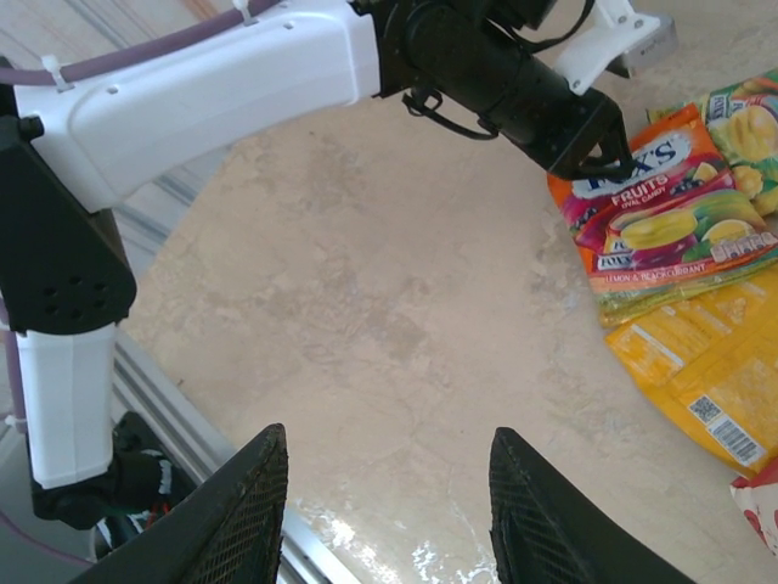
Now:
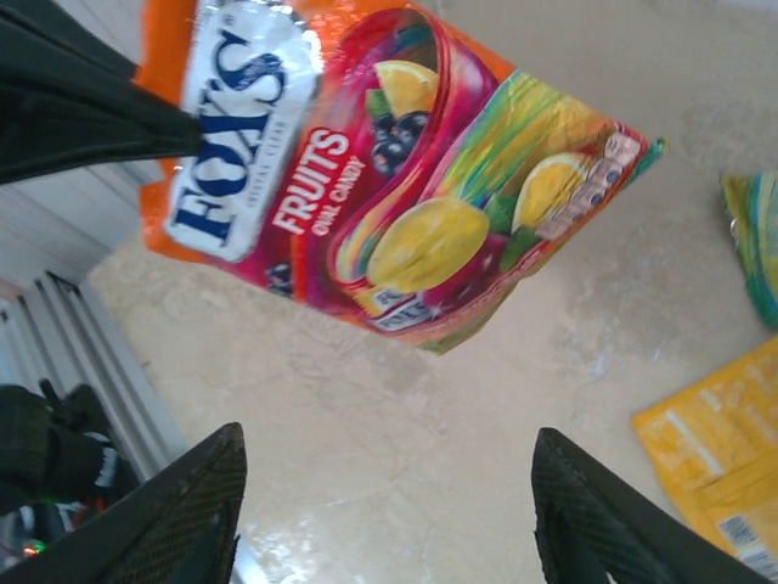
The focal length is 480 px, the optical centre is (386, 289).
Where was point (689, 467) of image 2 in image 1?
[658, 366]
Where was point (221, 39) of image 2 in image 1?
moved
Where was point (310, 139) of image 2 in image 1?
moved
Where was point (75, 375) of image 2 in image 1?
[121, 406]
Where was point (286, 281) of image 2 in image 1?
moved
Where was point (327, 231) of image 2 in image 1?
moved
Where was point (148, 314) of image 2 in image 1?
[173, 339]
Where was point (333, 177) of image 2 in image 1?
moved
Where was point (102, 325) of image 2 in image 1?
[135, 357]
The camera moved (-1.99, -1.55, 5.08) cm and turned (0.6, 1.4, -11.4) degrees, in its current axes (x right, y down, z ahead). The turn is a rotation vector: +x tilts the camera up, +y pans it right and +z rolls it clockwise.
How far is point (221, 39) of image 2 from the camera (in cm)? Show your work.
In image 1: it moved, so can't triangulate
Depth: about 12.4 cm
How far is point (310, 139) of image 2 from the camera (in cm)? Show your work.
In image 1: it moved, so can't triangulate
Depth: about 14.2 cm
